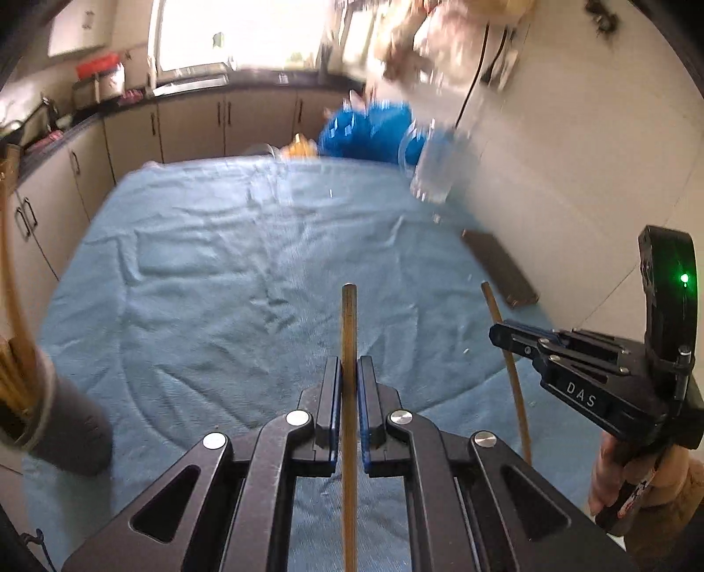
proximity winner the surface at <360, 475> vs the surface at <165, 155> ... The surface at <360, 475>
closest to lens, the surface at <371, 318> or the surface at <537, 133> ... The surface at <371, 318>
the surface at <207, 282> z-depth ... 260 millimeters
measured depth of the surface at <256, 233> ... 326 millimeters
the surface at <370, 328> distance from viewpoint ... 269 millimeters
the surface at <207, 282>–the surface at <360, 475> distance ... 236 millimeters
